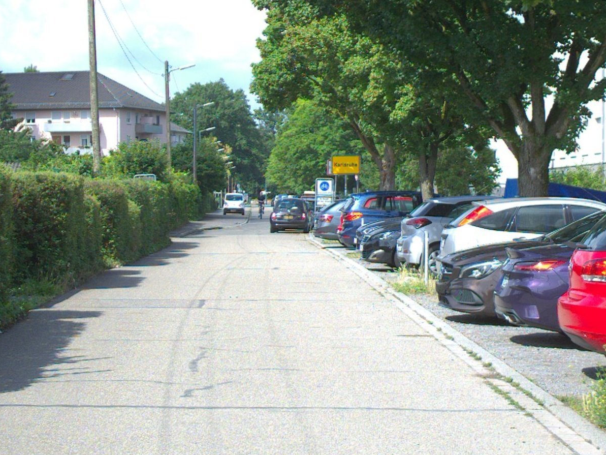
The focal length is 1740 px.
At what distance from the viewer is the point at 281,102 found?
187ft

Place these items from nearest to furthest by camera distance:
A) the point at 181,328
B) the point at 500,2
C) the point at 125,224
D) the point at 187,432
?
the point at 187,432 < the point at 181,328 < the point at 500,2 < the point at 125,224

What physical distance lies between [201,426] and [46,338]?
6.64m

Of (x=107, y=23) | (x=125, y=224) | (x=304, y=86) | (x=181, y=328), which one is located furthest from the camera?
(x=304, y=86)

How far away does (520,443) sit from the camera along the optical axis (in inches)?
425

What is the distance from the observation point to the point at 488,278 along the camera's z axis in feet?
55.8

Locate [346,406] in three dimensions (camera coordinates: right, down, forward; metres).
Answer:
(0.31, 1.27, 12.48)

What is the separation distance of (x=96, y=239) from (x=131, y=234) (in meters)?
7.11

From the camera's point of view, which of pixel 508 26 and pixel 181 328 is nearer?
pixel 181 328

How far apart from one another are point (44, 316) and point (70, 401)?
8050 mm

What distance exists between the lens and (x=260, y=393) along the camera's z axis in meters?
13.1

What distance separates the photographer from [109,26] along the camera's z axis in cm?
4136

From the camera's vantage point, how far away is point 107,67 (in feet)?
135

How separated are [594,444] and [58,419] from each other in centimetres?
352

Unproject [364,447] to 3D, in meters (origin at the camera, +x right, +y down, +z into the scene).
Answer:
(0.37, 1.32, 10.54)

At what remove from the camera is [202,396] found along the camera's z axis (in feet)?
42.4

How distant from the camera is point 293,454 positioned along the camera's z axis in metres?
10.2

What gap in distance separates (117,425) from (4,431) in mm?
791

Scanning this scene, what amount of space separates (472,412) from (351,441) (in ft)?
5.37

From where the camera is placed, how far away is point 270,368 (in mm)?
15027

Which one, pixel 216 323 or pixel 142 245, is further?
pixel 142 245

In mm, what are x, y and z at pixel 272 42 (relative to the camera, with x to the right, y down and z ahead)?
(-1035, -6205, 58923)
